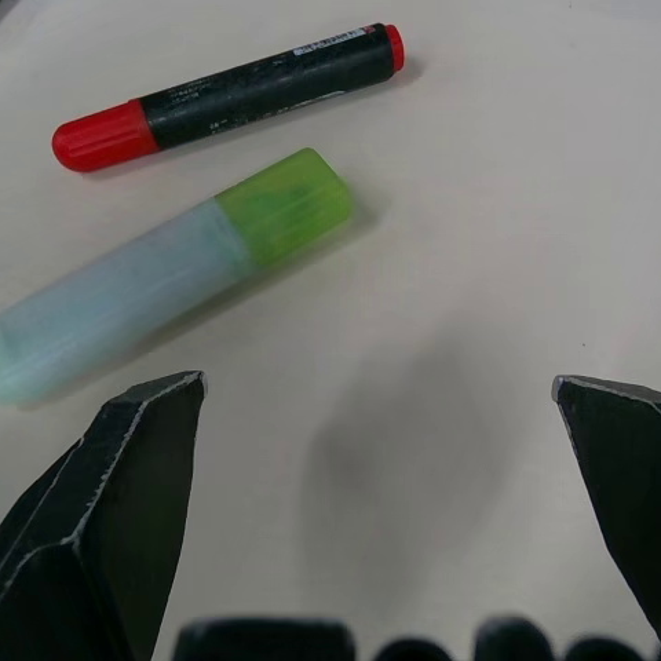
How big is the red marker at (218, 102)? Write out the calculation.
Actual size ≈ 12.3 cm
Edges: (56, 153), (403, 45)
Apparent size = √((403 − 56)² + (153 − 45)²) = 363 px
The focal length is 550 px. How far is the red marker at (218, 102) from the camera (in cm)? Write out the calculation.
Depth = focal length × actual size ÷ apparent size = 550 × 12.3 ÷ 363 = 18.6 cm
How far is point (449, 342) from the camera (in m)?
0.155
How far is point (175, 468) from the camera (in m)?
0.082
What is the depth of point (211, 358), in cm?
15.1
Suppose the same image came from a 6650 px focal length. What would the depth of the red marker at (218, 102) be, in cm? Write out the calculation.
Depth = focal length × actual size ÷ apparent size = 6650 × 12.3 ÷ 363 = 225.3 cm
